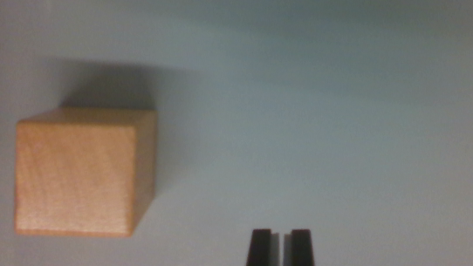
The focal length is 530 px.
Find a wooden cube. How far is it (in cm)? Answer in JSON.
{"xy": [83, 173], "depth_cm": 20.1}
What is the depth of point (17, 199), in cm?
20.1
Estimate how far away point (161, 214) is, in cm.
25.0
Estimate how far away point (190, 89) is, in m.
0.25
